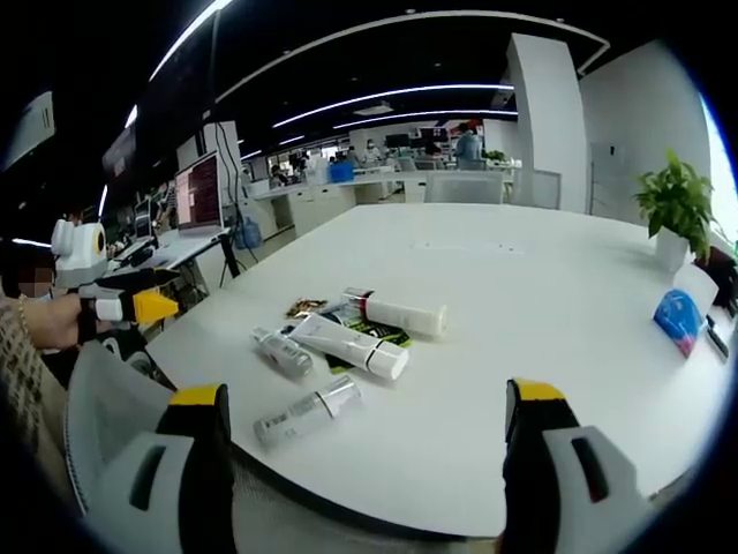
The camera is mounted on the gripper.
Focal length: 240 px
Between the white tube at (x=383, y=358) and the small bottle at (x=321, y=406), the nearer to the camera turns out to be the small bottle.
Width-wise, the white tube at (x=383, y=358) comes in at 4.1 cm.
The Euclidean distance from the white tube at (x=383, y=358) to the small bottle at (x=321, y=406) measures 9.2 cm.
